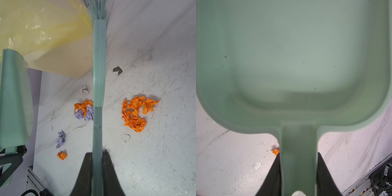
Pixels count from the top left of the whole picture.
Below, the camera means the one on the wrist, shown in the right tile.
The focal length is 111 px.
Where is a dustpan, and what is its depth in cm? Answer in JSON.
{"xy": [292, 59], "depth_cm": 9.3}
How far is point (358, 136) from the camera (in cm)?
40.0
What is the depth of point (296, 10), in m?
0.09
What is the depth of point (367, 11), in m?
0.09
